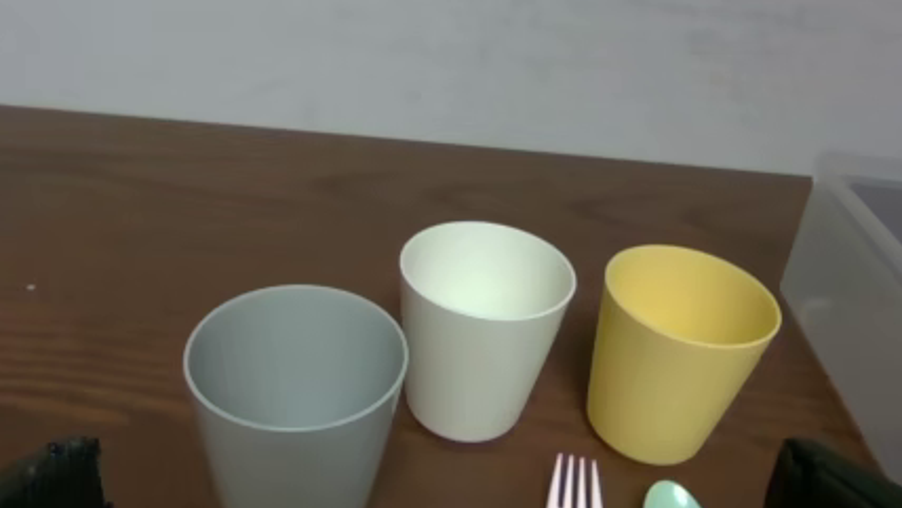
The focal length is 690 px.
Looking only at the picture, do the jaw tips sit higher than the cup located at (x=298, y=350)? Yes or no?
No
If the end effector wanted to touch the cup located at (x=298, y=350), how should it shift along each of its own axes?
53 millimeters to the left / 97 millimeters down / 163 millimeters forward
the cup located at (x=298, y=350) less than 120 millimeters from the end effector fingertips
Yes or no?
No
